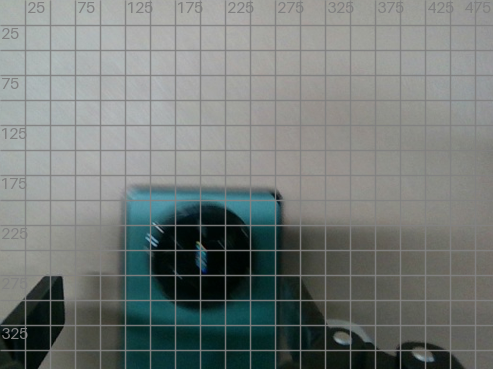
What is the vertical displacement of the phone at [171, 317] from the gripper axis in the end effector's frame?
down: 0.8 centimetres
